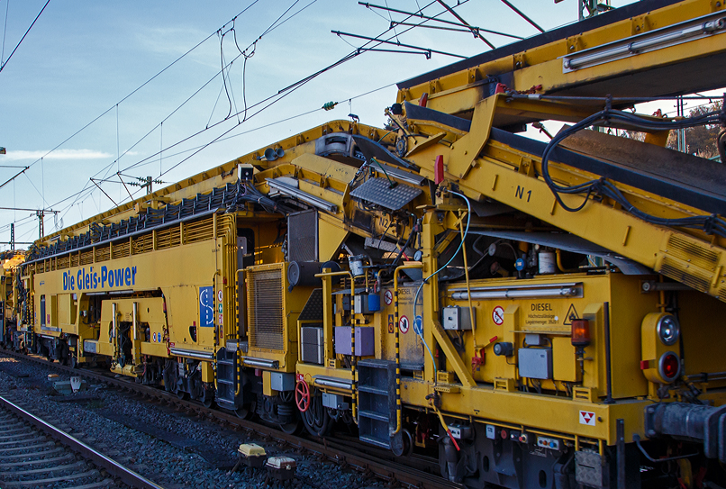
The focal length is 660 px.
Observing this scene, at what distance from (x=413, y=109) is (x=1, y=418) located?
30.9ft

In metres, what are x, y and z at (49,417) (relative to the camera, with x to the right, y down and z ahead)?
(-5.54, 3.05, 11.19)

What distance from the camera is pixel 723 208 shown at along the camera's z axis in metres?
4.50

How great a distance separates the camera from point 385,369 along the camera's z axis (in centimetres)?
689

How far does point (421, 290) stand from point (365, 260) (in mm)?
1120

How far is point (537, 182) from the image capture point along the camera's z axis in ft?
17.9

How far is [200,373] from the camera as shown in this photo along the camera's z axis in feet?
37.6

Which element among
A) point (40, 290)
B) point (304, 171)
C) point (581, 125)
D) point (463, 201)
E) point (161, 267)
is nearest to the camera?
point (581, 125)

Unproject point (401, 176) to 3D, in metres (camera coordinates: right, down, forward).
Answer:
(0.39, -0.70, 6.92)

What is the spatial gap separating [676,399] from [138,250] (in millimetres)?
11288

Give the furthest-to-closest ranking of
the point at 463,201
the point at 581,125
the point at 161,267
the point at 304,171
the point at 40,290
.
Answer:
1. the point at 40,290
2. the point at 161,267
3. the point at 304,171
4. the point at 463,201
5. the point at 581,125

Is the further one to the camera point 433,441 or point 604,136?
point 433,441

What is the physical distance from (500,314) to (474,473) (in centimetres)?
163

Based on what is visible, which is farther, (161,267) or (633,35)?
(161,267)

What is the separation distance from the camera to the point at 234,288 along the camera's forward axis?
10244mm

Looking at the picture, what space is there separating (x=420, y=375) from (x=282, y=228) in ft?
17.1

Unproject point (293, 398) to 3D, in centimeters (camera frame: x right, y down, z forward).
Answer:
(-100, 221, 929)

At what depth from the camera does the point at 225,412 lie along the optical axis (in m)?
11.2

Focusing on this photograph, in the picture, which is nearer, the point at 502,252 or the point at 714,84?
the point at 714,84

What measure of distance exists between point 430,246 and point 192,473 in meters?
4.02

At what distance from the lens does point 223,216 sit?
34.0 feet

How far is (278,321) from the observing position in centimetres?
901

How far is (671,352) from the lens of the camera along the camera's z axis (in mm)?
5073
